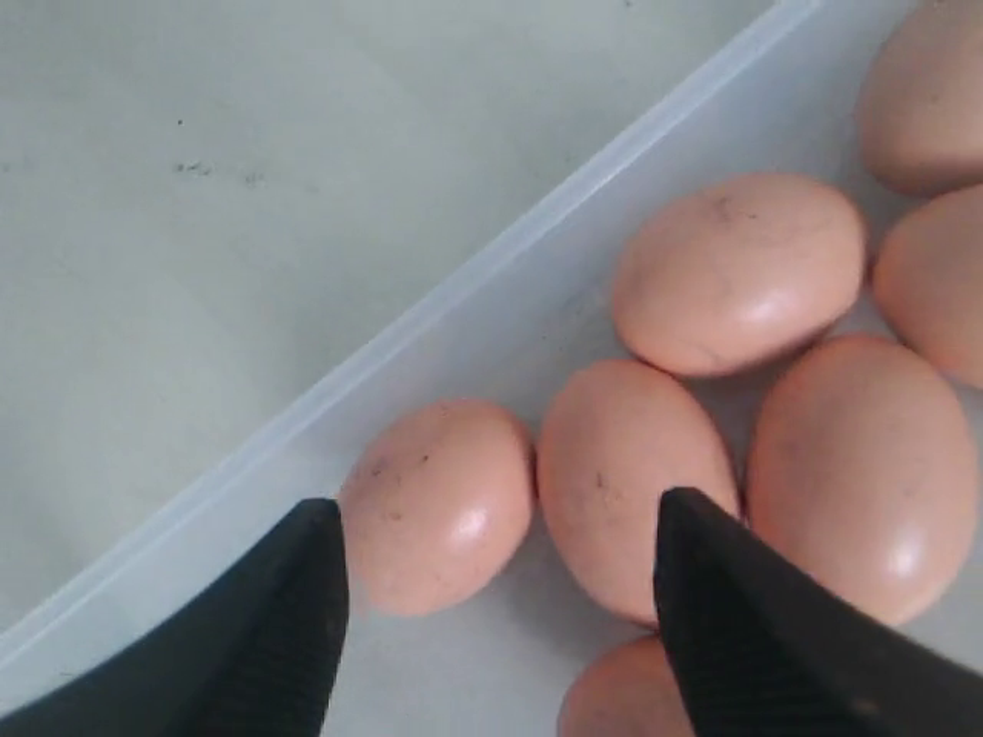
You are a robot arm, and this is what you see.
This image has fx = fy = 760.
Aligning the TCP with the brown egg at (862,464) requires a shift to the right.
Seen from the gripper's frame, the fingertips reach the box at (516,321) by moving 0.3 in to the right, 0.1 in up and 4.2 in forward.
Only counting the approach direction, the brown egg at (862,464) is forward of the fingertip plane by 1.1 in.
